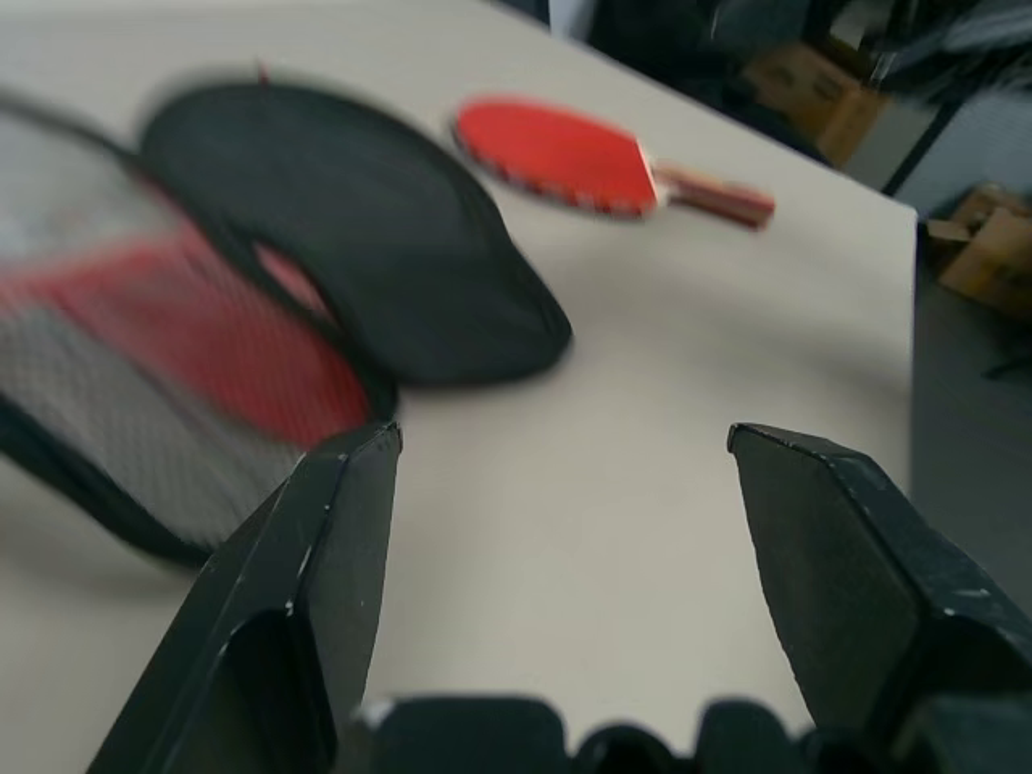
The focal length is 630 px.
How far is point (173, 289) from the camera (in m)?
0.239
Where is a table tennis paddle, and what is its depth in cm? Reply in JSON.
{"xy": [574, 160], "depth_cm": 46.6}
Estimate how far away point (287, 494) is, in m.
0.072
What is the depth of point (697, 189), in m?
0.489
